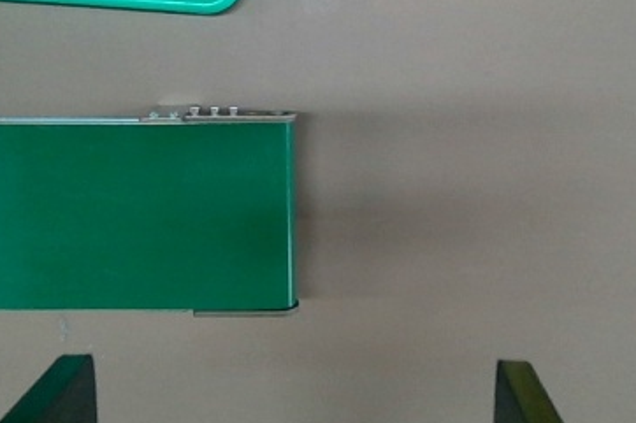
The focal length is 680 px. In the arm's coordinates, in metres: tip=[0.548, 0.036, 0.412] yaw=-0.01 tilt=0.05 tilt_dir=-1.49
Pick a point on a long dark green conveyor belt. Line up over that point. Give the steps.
Long dark green conveyor belt: pixel (37, 215)
Where the gripper would land: (326, 118)
Gap right in the image ~ -0.219 m
Gap up in the image ~ -0.061 m
Image right, in the arm's axes = (cos(yaw), sin(yaw)) = (cos(-0.01), sin(-0.01)) = (1.000, -0.010)
Image up, in the arm's axes = (-sin(yaw), cos(yaw)) = (0.010, 1.000)
Move = gap right * image right + gap up * image up = -0.219 * (1.000, -0.010) + (-0.061) * (0.010, 1.000) = (-0.220, -0.059) m
Target = tip + move = (0.548, 0.036) + (-0.220, -0.059) = (0.328, -0.023) m
Distance to move = sqrt((-0.220)**2 + (-0.059)**2) = 0.228 m
Lined up before the move (within 0.02 m)? 0.228 >= 0.02, so no
